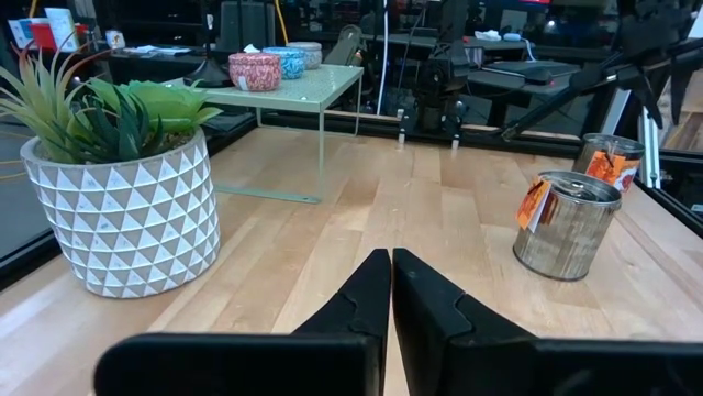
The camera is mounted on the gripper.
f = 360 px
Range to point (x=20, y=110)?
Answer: Around 0.23 metres.
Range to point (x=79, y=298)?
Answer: Around 0.30 metres.
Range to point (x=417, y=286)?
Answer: Around 0.08 metres.
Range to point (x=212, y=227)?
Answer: Around 0.34 metres.
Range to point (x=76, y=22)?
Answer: Around 2.14 metres.
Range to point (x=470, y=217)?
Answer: Around 0.46 metres.
